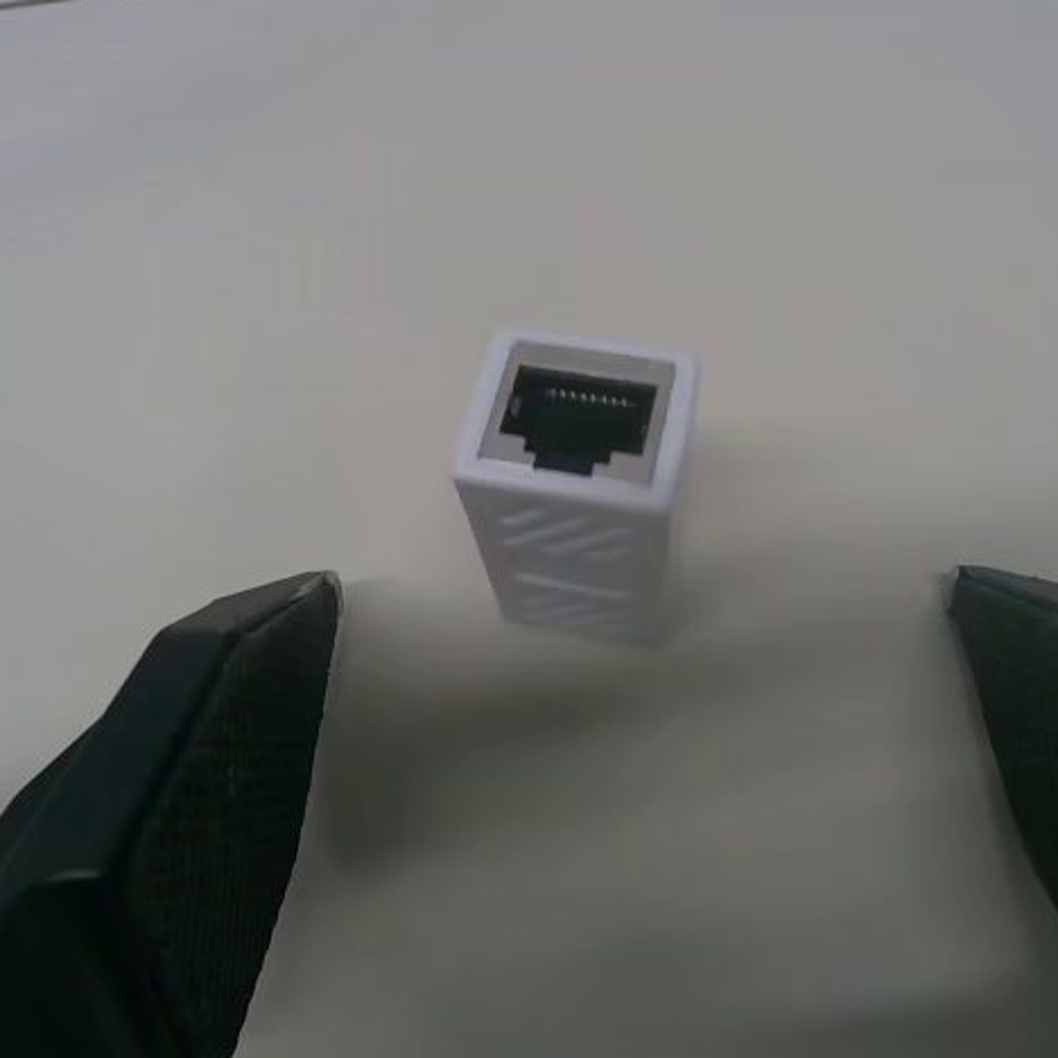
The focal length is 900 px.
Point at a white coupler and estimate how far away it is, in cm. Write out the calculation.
Pixel: (577, 482)
Edges: (455, 472), (675, 500)
Apparent size = sqrt((675 - 455)^2 + (500 - 472)^2) = 222 px
True size ≈ 1.9 cm
Depth = focal length * true size / apparent size = 900 * 1.9 / 222 = 7.7 cm
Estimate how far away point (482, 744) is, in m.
0.096
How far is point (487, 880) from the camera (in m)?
0.089
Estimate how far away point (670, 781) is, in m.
0.094
